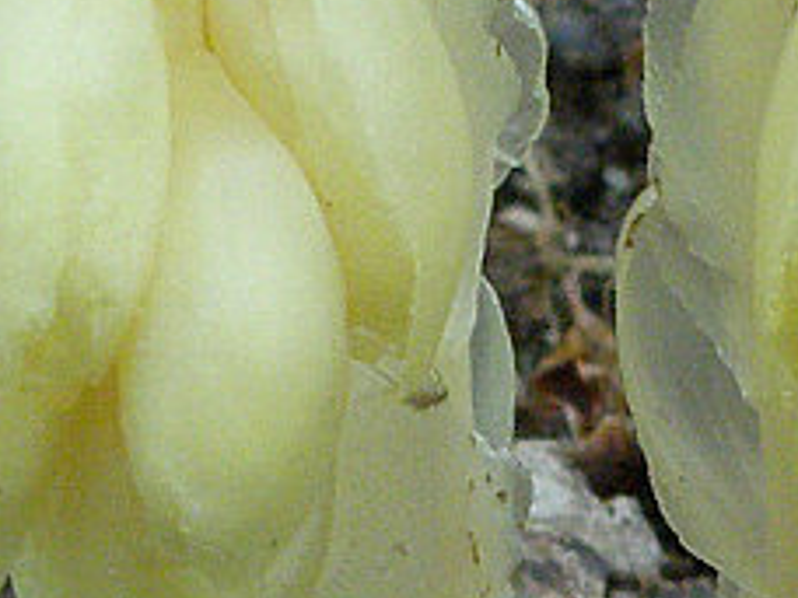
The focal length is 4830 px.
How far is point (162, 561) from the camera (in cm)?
19.4
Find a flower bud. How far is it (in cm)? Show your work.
Pixel: (232, 340)
Opposite edges: (204, 54), (225, 571)
Size in the image = sqrt((225 - 204)^2 + (571 - 54)^2) = 517 px
Actual size ≈ 2.0 cm
Distance = focal length * actual size / size in the image = 4830 * 2.0 / 517 = 18.7 cm
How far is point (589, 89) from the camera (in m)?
0.395
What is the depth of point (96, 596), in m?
0.195
